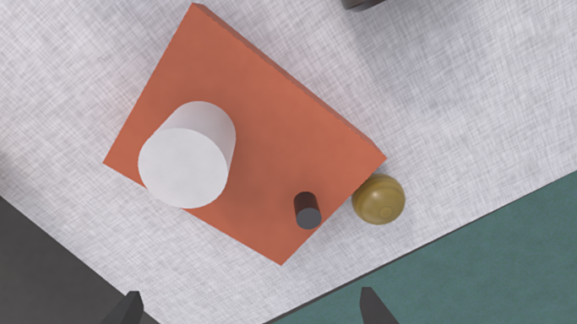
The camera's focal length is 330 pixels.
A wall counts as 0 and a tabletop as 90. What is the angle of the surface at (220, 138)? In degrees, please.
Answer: approximately 0°
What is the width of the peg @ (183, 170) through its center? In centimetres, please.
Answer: approximately 5 centimeters
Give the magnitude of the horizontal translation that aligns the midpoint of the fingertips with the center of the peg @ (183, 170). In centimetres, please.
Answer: approximately 4 centimeters
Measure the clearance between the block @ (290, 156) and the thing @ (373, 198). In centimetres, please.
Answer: approximately 1 centimeter
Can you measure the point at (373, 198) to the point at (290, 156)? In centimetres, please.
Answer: approximately 7 centimeters
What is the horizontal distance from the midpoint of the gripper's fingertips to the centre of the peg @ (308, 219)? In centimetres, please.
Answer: approximately 5 centimeters
